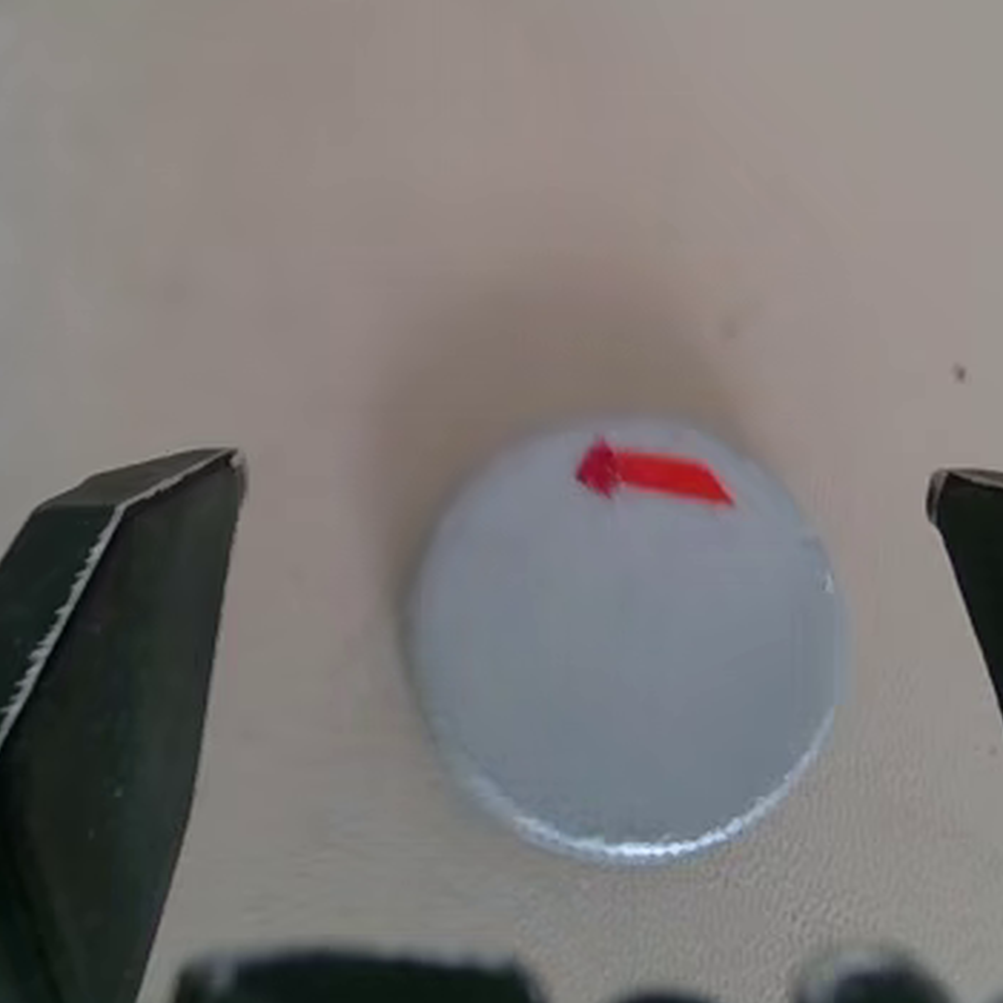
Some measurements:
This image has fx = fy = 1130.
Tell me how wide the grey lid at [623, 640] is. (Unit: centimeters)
5 centimeters
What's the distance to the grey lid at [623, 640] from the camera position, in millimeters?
137 millimeters
